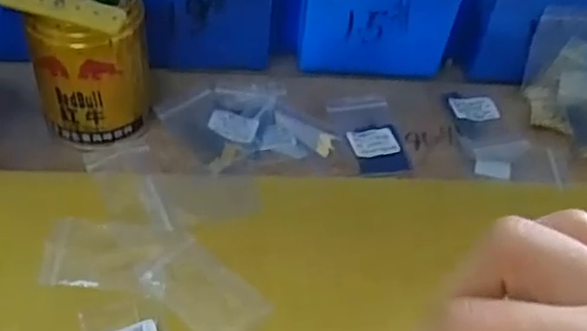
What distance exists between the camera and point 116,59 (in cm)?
36.1

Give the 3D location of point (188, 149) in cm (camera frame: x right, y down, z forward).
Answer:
(-6.2, -0.9, 40.2)

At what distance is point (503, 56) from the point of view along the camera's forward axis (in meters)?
0.462

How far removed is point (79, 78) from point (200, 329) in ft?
0.484

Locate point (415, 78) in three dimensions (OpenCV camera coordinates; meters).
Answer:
(0.081, -0.057, 0.472)

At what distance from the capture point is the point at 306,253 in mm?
361

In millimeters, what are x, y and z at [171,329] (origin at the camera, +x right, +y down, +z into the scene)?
(-58, 78, 316)

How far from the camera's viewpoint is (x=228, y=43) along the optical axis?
1.483ft

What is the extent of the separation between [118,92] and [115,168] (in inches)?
1.65

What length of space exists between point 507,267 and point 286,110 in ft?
0.926

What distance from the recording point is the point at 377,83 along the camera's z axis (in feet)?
1.532

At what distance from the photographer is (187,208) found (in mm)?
365

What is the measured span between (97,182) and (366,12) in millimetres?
194

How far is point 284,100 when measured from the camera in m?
0.442

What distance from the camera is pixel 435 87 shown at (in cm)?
47.2

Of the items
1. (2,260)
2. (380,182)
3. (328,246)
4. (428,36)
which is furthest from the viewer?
(428,36)

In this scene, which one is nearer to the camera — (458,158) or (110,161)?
(110,161)

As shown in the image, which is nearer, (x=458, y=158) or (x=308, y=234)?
(x=308, y=234)

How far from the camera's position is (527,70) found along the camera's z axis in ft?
1.527

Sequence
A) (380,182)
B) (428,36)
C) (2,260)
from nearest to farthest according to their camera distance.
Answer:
(2,260), (380,182), (428,36)

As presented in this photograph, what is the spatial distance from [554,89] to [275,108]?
18.4 cm

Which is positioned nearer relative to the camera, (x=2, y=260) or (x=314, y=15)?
(x=2, y=260)

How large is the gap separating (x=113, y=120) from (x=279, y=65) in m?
0.129
